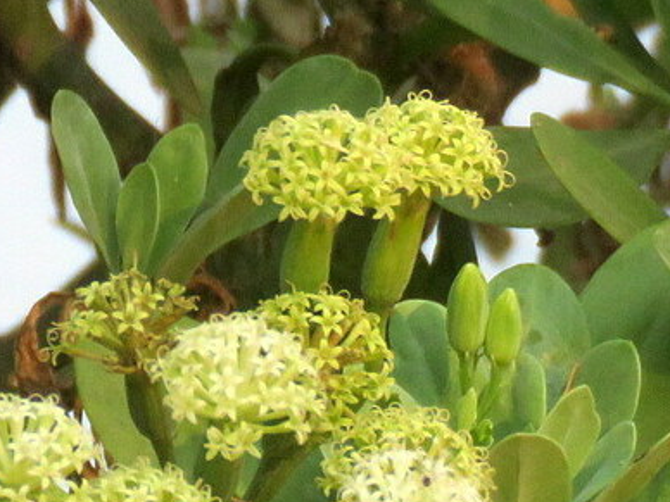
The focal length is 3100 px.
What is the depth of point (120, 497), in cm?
36.1
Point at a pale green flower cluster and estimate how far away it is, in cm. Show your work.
Location: (370, 157)
Opposite edges: (246, 168), (501, 150)
Apparent size = √((501 − 246)² + (168 − 150)²) = 256 px
Physical size ≈ 3.3 cm
Distance = focal length × physical size ÷ apparent size = 3100 × 3.3 ÷ 256 = 40.0 cm
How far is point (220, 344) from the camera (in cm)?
36.7
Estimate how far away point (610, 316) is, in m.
0.508
